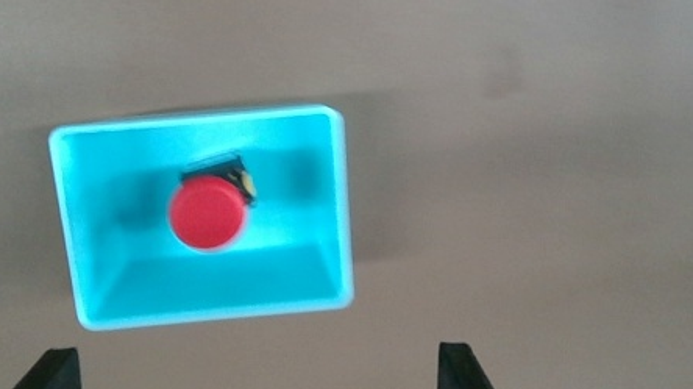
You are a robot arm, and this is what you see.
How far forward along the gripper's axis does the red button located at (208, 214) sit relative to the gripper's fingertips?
143 millimeters

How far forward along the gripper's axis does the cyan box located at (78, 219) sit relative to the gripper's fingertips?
162 millimeters

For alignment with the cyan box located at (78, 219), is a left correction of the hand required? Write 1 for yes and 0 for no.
1

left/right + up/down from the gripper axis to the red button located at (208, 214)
37 millimeters left, then 8 millimeters up

